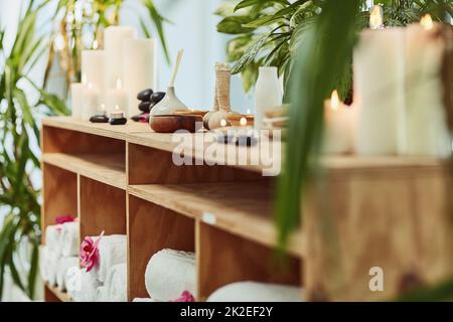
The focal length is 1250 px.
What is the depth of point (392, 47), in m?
2.123
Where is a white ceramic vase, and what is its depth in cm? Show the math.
Position in the image: (266, 94)
Endpoints: (259, 129), (272, 67)
Size in pixels = √((272 - 259)² + (129 - 67)²) = 63 px
Physical size ≈ 13.3 cm
Depth = focal length × physical size / size in pixels = 1250 × 13.3 / 63 = 263.9 cm
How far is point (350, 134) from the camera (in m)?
2.188
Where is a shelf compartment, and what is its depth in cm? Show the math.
Position in the image: (223, 207)
Endpoints: (129, 187), (300, 233)
Size in pixels = √((300 - 129)² + (233 - 187)²) = 177 px
Physical size ≈ 35.7 cm
Depth = focal length × physical size / size in pixels = 1250 × 35.7 / 177 = 252.1 cm
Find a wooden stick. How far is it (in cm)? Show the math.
Position in the image: (176, 67)
Endpoints: (170, 87), (181, 49)
Size in pixels = √((181 - 170)² + (87 - 49)²) = 40 px
Physical size ≈ 9.4 cm
Depth = focal length × physical size / size in pixels = 1250 × 9.4 / 40 = 293.8 cm
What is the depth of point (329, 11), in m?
1.879
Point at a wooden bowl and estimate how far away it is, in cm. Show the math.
Position in the image: (174, 123)
Endpoints: (150, 124), (202, 121)
Size in pixels = √((202 - 150)² + (124 - 121)²) = 52 px
Physical size ≈ 11.8 cm
Depth = focal length × physical size / size in pixels = 1250 × 11.8 / 52 = 283.7 cm
